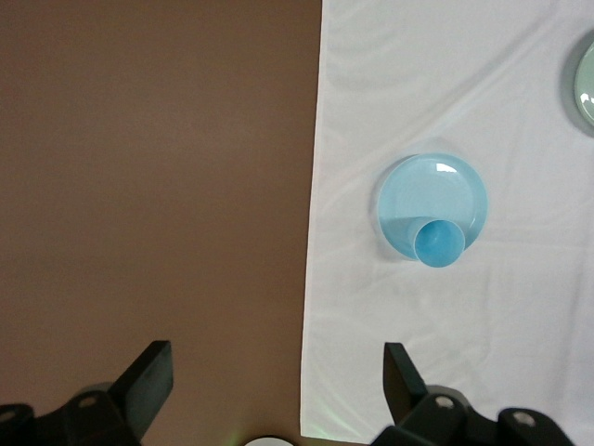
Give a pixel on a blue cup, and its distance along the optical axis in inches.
(438, 244), 23.1 in
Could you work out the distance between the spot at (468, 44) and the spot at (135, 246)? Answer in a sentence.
distance from the spot at (468, 44) to the spot at (135, 246) is roughly 26.2 in
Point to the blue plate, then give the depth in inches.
(436, 190), 24.1 in
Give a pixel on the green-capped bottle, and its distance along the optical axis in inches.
I'd need a view that shows the green-capped bottle, and this one doesn't.
